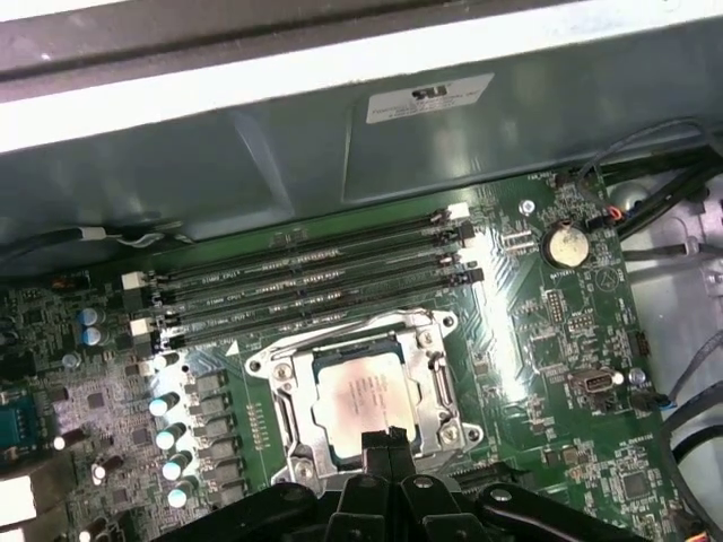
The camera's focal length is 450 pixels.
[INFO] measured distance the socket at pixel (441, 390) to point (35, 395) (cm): 19
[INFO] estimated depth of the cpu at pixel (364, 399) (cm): 21
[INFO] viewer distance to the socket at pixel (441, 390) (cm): 21
